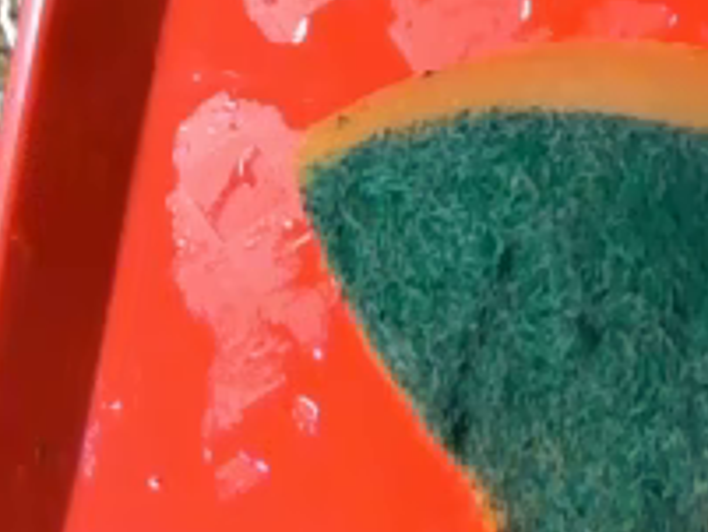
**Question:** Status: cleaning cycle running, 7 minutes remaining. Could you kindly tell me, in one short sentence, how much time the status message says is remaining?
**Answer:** The status message says 7 minutes are remaining.

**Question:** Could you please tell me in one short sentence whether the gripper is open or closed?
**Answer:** I can't tell, because no gripper fingers or jaws are clearly visible in the photo.

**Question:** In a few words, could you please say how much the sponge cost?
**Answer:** Can't tell from the photo.

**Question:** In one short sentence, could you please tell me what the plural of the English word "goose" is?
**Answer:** The plural of "goose" is "geese".

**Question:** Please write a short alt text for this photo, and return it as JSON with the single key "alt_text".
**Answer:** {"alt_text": "A sponge with a green scouring side and a yellow-orange edge on a wet red surface."}

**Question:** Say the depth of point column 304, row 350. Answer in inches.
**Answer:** 6.9 inches.

